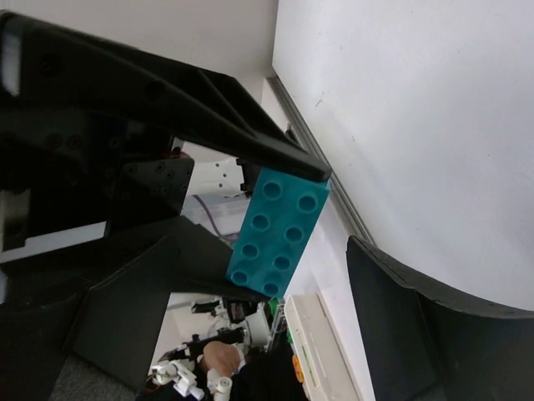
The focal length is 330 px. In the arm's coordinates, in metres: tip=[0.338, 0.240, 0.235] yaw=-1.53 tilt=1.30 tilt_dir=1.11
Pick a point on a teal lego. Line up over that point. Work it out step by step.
Teal lego: pixel (279, 234)
Going straight down, the gripper lands at: (261, 240)
Offset right in the picture ≈ -0.001 m
Offset up in the picture ≈ 0.001 m
Picture right, in the arm's axes = (cos(yaw), sin(yaw)) = (cos(-1.53), sin(-1.53)) = (0.041, -0.999)
Picture up, in the arm's axes = (-sin(yaw), cos(yaw)) = (0.999, 0.041)
Move = offset right × picture right + offset up × picture up = -0.001 × (0.041, -0.999) + 0.001 × (0.999, 0.041) = (0.001, 0.001) m
Target = tip + move = (0.338, 0.240) + (0.001, 0.001) = (0.339, 0.241) m
Length of the move = √(0.001² + 0.001²) = 0.001 m
Already lined up (within 0.02 m)? 0.001 < 0.02, so yes
